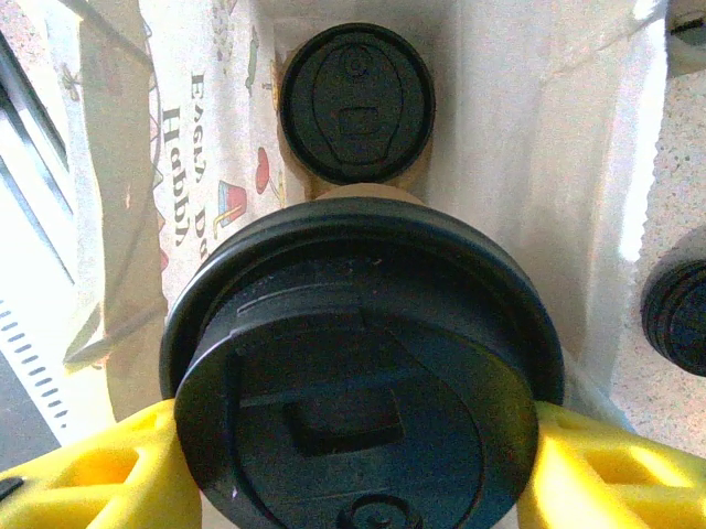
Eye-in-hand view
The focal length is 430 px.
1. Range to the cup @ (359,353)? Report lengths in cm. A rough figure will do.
7 cm
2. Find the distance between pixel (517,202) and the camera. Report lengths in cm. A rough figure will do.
14 cm
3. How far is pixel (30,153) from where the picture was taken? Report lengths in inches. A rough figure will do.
13 in
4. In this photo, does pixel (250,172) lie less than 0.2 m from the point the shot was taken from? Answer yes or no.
No
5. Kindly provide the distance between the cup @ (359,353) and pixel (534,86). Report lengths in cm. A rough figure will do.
11 cm
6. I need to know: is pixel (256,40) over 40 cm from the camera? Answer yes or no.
No
